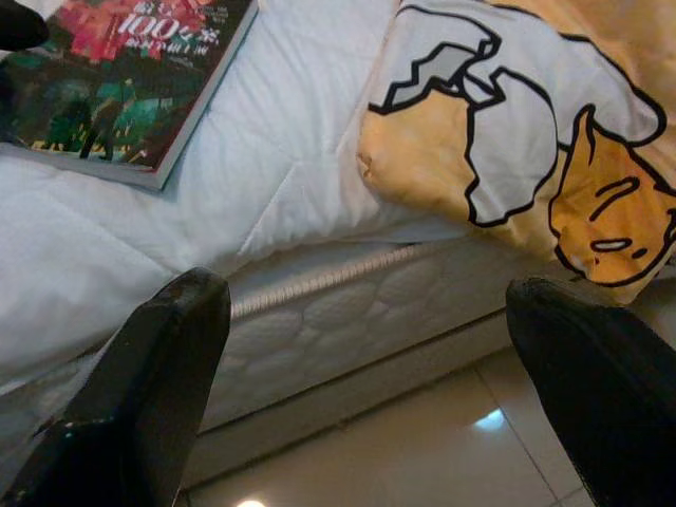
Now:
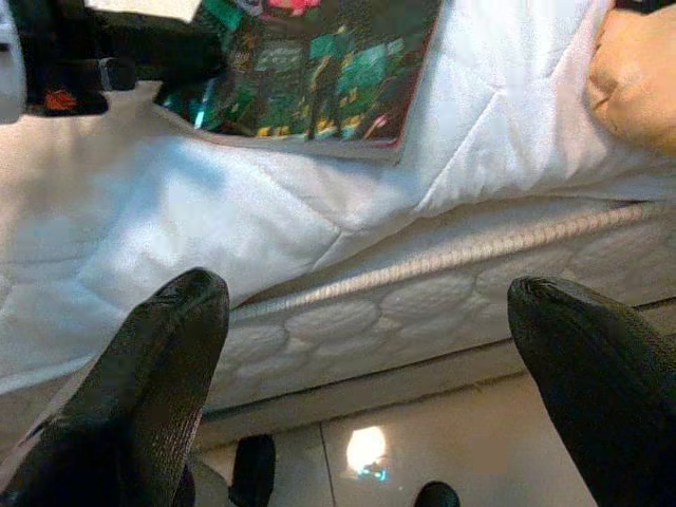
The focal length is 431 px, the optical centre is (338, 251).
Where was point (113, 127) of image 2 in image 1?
out of view
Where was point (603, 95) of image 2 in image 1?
[367, 167]
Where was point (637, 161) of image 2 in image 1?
[400, 212]
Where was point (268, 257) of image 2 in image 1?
[107, 302]
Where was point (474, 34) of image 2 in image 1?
[276, 121]
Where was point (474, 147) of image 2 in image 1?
[281, 203]
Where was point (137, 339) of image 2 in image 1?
on the gripper
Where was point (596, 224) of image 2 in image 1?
[385, 261]
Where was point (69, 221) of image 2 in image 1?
out of view
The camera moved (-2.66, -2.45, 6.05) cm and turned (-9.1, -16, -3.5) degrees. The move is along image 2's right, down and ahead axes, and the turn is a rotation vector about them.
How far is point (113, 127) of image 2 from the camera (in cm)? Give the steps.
Same point in image 1: out of view, so can't triangulate
Depth by eye ≈ 24.3 cm
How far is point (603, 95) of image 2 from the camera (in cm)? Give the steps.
Same point in image 1: (367, 167)
Lens distortion: small
Corrected for the turn = (367, 167) rotated by (9.1, 16, 3.5) degrees = (506, 91)
Disparity in x = 506 − 603 = -97 px
Pixels from centre = 506 − 338 = 168 px
Depth = (focal length × move right − pixels from centre × move ahead) ÷ disparity = (431 × (-2.66) − 168 × 6.05) ÷ (-97) = (-1146.46 − 1016.4) ÷ (-97) = -2162.86 ÷ (-97) = 22.3 cm
